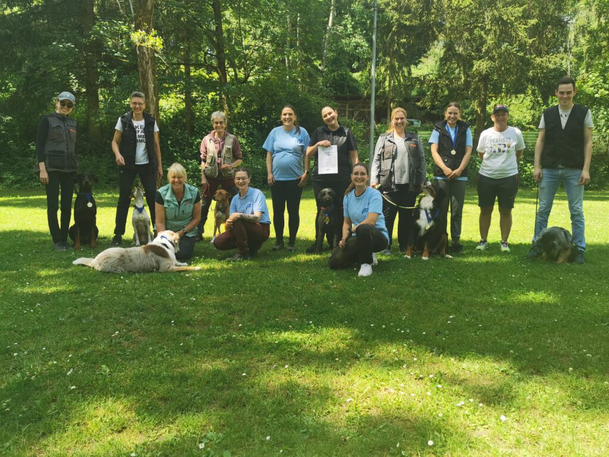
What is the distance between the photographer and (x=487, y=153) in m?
6.34

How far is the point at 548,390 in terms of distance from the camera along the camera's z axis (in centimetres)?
273

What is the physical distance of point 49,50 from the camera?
1506 cm

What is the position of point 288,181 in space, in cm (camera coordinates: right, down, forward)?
(-23, -65, 634)

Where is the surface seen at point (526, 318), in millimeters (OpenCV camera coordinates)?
(1934, 787, 3947)

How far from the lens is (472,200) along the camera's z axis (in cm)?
1578

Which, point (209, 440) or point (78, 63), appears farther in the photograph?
point (78, 63)

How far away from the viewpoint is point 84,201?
251 inches

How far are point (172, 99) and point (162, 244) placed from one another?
1592cm

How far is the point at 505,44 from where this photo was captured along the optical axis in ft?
72.3

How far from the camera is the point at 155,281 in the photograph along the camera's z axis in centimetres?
499

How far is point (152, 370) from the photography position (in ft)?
9.77

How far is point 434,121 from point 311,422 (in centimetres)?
3327

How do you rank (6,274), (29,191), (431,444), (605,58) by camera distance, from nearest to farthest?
(431,444) < (6,274) < (29,191) < (605,58)

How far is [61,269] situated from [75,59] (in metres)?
13.9

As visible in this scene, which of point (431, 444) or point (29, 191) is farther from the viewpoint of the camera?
point (29, 191)

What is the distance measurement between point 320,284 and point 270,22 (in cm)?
1877

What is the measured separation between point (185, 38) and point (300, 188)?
13.7 meters

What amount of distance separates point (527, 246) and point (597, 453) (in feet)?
18.1

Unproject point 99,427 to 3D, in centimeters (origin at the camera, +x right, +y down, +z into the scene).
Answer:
(-108, 105, 238)

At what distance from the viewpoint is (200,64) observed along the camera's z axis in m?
18.6

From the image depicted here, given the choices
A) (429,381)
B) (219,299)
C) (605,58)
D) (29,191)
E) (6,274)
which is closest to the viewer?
(429,381)

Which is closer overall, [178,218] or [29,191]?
[178,218]
